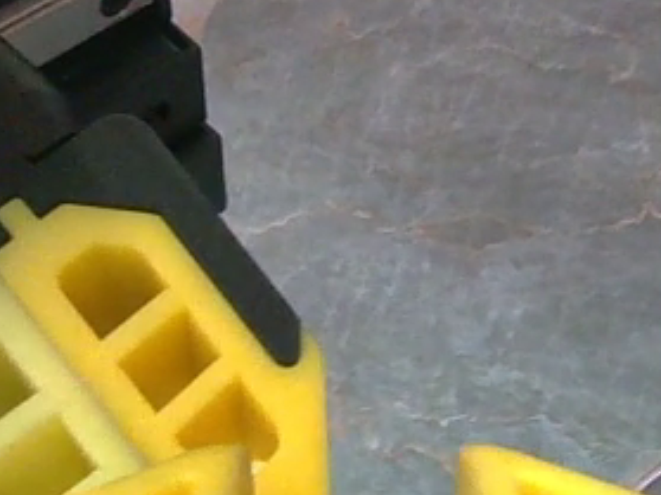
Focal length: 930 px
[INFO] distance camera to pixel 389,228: 46.5 cm.
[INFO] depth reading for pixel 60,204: 11.4 cm.
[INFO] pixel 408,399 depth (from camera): 41.7 cm.
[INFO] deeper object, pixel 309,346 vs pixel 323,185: Pixel 323,185.
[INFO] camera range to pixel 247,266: 11.9 cm.
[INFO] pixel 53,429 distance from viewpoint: 10.7 cm.
